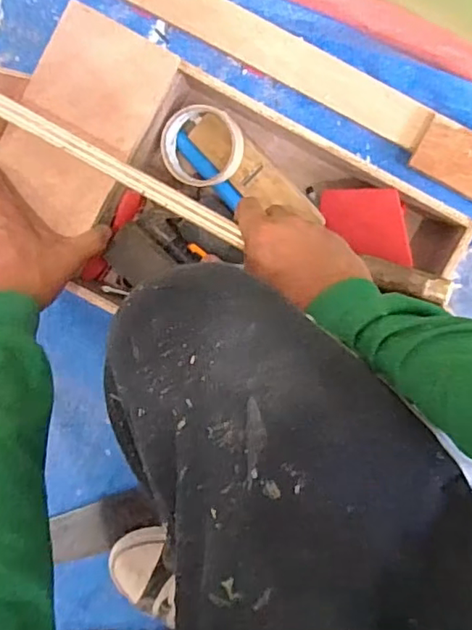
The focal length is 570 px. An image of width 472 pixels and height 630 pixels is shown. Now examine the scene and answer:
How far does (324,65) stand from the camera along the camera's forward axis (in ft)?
2.044

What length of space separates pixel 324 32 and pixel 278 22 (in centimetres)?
5.6

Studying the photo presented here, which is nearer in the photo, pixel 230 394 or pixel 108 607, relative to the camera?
pixel 230 394

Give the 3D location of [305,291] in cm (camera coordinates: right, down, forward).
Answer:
(5.4, -1.8, 44.2)

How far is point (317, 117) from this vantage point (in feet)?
2.138

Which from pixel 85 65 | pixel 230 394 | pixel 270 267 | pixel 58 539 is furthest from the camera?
pixel 58 539

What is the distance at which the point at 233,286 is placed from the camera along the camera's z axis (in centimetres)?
34.7

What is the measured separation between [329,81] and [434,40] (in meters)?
0.121

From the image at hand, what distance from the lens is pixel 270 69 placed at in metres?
0.632

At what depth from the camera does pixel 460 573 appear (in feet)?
1.178

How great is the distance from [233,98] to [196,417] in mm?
368

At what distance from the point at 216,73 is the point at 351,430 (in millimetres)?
463

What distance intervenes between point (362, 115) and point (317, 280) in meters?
0.292

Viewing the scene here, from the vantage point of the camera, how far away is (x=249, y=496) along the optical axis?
341mm

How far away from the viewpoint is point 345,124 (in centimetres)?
65.0

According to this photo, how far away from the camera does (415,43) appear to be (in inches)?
23.46

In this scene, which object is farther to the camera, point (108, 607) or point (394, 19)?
point (108, 607)

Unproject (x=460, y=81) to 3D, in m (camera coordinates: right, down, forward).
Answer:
(0.250, -0.260, 0.606)

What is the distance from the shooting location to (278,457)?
343mm

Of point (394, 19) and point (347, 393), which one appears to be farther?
point (394, 19)

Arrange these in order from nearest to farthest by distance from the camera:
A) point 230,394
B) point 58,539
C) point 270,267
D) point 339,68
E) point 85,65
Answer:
1. point 230,394
2. point 270,267
3. point 85,65
4. point 339,68
5. point 58,539

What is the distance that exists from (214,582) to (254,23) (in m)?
0.547

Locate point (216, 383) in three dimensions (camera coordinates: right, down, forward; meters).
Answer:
(-0.011, 0.038, 0.334)
